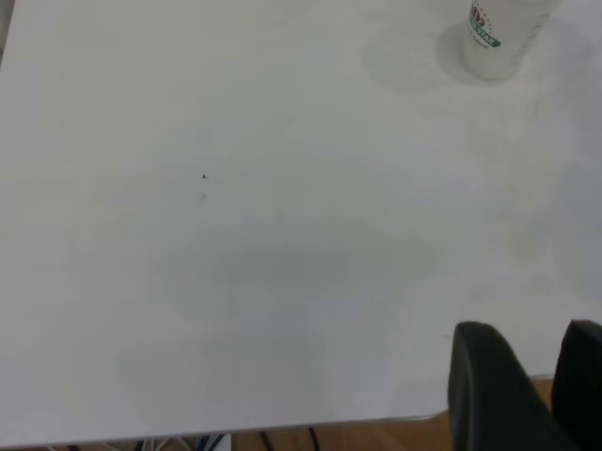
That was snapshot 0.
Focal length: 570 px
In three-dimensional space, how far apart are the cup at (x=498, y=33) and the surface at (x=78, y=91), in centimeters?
41.4
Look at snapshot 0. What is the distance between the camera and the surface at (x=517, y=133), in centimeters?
56.4
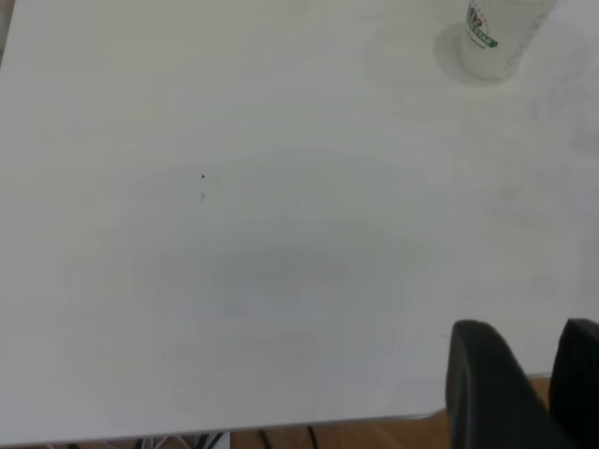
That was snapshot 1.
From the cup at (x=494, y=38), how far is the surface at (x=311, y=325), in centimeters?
30.7
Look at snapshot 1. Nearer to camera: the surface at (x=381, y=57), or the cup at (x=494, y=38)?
cup at (x=494, y=38)
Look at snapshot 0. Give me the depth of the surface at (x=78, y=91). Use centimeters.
59.7
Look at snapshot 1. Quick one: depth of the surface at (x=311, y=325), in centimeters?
48.5
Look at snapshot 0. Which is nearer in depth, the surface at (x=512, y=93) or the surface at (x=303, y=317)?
surface at (x=303, y=317)
